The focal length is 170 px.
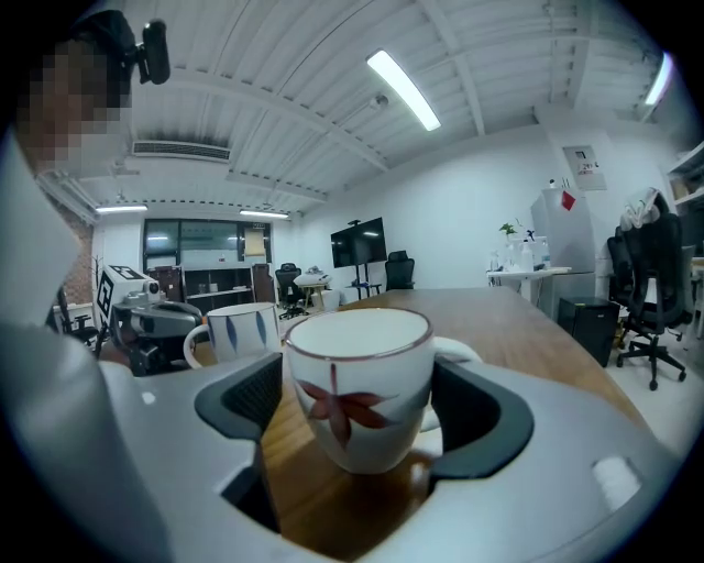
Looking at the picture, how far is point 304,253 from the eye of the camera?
192.50 inches

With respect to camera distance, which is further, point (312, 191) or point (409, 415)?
point (312, 191)

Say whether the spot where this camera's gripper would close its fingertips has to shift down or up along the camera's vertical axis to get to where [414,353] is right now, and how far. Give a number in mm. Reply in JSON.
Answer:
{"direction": "up", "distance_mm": 25}

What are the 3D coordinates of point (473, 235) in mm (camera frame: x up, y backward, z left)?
(584, -2062, -1706)

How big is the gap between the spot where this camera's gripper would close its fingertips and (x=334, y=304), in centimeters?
372.4

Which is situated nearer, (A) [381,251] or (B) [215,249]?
(A) [381,251]

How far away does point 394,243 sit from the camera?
9.612 feet

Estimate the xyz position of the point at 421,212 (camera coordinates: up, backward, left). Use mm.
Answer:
(1062, -2560, -1109)

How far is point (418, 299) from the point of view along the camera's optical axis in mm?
623

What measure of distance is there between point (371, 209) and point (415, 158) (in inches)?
50.30

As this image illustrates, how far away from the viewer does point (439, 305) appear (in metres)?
0.493

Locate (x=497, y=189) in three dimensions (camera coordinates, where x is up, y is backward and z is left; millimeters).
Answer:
(1217, -1734, -1997)

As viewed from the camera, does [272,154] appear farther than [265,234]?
No

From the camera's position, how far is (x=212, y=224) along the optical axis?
11.818ft

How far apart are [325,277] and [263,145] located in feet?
8.285

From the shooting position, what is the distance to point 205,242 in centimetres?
348.8

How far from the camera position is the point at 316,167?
2906 millimetres

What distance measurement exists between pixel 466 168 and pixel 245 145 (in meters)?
3.436

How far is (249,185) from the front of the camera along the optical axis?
2.783 meters

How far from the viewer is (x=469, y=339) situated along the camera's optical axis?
0.773 feet

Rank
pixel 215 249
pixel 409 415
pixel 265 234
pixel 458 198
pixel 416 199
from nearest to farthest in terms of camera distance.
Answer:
pixel 409 415, pixel 458 198, pixel 416 199, pixel 215 249, pixel 265 234

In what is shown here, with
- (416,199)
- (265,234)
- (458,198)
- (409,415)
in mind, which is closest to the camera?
(409,415)

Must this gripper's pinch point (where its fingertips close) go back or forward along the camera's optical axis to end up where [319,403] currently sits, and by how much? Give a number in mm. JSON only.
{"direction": "back", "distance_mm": 51}

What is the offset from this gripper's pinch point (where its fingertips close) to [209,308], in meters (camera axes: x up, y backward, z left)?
(-0.328, -1.455, 1.715)

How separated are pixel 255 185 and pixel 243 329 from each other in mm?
3872

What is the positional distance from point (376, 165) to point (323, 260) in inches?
99.95

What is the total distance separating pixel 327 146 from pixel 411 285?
2.655 meters
